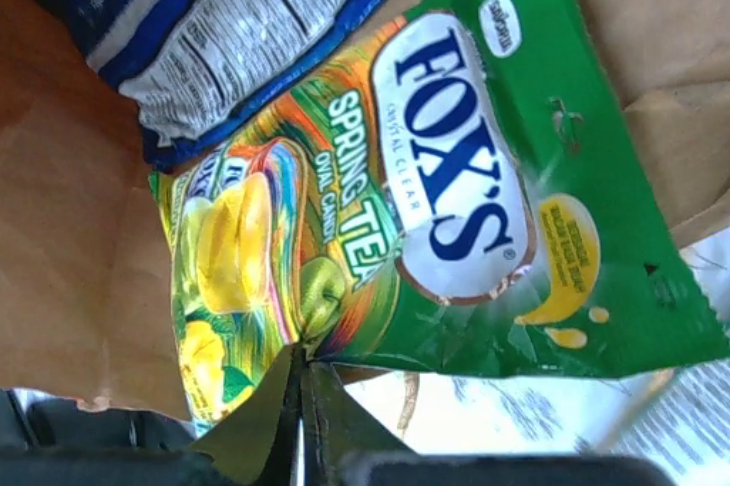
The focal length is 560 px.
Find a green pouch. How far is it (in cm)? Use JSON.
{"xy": [437, 208], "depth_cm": 14.5}
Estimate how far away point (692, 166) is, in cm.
15.7
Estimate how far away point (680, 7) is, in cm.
15.8
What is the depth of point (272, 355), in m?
0.151
